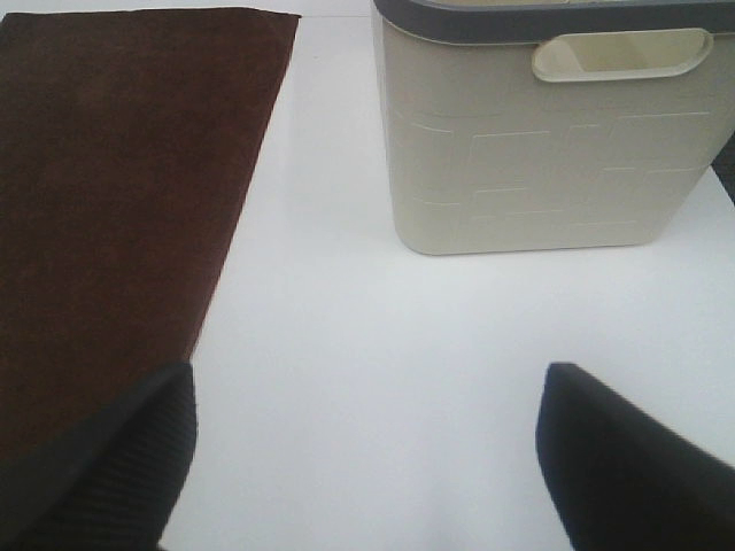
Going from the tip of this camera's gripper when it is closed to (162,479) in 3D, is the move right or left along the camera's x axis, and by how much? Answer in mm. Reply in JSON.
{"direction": "left", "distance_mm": 36}

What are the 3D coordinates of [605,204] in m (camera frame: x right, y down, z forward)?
(0.152, -0.033, 0.370)

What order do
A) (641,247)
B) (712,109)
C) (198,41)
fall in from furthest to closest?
1. (198,41)
2. (641,247)
3. (712,109)

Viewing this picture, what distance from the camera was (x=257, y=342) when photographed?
368 millimetres

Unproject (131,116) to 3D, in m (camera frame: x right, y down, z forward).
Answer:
(-0.207, -0.122, 0.506)

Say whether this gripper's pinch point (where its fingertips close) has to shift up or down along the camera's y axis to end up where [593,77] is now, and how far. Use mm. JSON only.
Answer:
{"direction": "up", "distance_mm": 117}

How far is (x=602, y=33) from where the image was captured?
261mm

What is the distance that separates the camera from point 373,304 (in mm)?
390

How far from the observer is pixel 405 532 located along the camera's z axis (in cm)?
29.8

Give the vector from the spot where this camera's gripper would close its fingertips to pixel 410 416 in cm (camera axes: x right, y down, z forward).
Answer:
(2.5, 6.3, 21.8)

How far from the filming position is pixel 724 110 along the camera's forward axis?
1.005 ft

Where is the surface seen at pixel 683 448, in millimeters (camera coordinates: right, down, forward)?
(47, 28, 86)

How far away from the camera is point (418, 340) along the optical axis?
14.65 inches

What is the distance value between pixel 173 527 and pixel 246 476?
0.137ft

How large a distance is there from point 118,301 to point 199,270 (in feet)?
0.180

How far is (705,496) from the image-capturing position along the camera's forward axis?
0.072 meters

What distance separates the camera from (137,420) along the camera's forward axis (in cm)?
9.2

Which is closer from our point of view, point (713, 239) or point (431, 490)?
point (431, 490)

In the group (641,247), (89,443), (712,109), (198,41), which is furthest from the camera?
(198,41)

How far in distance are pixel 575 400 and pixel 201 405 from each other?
0.279m

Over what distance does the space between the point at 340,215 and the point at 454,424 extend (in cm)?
18.2

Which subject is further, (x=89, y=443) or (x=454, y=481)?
(x=454, y=481)

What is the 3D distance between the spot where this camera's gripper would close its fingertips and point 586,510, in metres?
0.044

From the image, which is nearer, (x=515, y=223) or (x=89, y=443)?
(x=89, y=443)

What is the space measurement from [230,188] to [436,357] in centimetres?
21.3

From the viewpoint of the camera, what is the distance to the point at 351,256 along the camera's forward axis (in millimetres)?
416

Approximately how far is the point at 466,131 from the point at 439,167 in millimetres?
31
